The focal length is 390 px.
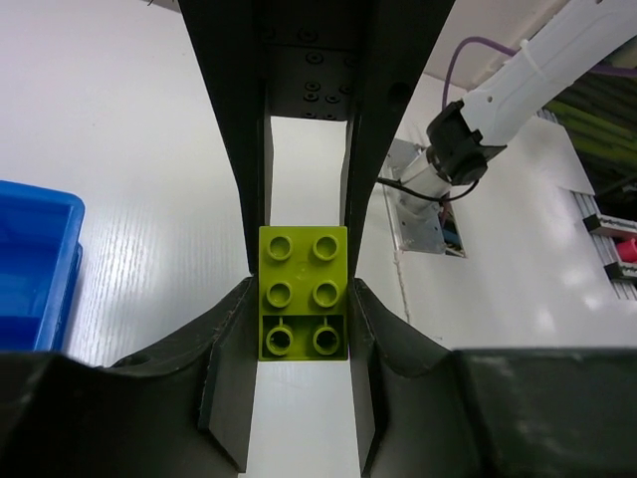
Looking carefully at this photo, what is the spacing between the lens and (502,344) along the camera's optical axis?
1.794ft

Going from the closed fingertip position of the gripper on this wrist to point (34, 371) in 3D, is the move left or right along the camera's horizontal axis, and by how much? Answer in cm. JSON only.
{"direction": "left", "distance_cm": 2.0}

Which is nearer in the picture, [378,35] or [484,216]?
[378,35]

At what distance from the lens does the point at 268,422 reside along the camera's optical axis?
1.213 ft

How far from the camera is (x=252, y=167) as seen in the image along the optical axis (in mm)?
143

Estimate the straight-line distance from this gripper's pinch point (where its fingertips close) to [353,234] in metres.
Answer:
0.029

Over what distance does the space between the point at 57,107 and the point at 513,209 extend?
70.4 cm

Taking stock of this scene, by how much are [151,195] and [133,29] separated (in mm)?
251

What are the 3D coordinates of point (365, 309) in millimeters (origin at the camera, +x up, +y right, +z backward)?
(-19, 12, -109)

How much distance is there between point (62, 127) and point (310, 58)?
37.5 cm

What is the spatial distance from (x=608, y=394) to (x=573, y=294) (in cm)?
77.7

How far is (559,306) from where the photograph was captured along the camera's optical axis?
0.647m

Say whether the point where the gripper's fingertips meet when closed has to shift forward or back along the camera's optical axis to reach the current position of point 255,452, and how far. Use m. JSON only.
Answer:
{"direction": "forward", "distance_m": 0.204}

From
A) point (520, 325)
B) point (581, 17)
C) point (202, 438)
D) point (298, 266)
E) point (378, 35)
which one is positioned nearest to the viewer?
point (202, 438)

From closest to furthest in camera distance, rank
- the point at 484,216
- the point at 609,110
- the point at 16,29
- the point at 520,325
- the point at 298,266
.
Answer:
the point at 298,266, the point at 16,29, the point at 520,325, the point at 484,216, the point at 609,110

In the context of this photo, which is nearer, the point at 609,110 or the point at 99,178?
the point at 99,178

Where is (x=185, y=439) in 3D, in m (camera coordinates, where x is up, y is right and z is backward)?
(-0.033, -0.023, -0.064)

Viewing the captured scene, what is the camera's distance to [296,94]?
0.552 ft

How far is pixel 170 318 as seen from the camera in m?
0.372

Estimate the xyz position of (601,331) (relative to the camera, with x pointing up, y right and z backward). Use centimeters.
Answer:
(-15.9, 48.5, -67.0)

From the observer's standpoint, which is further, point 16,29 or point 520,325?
point 520,325

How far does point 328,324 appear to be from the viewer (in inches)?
5.54

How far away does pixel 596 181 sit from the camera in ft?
9.035

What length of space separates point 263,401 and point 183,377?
1.121 feet

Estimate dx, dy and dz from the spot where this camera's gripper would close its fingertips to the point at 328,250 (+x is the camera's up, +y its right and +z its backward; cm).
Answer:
(1.5, 0.9, 0.7)

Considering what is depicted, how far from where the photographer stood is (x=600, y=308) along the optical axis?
2.292 feet

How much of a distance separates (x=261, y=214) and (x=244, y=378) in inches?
2.56
